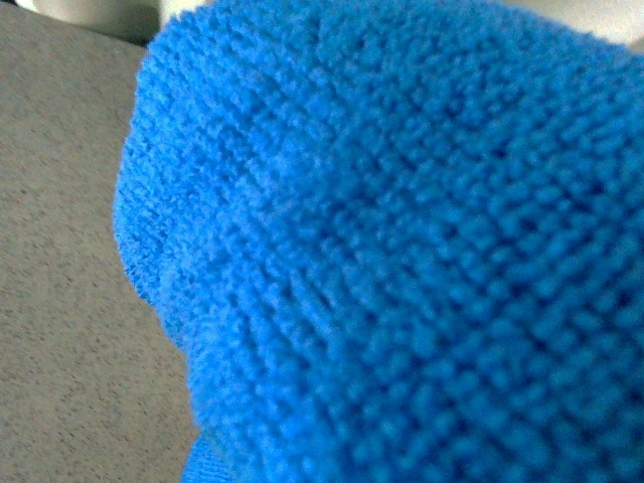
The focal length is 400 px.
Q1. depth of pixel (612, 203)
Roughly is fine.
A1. 6 centimeters

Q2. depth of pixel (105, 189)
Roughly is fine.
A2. 38 centimeters

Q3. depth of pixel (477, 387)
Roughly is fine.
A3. 6 centimeters

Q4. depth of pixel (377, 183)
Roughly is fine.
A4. 8 centimeters

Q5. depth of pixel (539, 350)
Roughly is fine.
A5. 6 centimeters

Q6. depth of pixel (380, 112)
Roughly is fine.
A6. 8 centimeters

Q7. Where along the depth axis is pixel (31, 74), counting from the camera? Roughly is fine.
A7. 39 centimeters

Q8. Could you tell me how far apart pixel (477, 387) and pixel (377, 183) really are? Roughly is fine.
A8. 4 centimeters

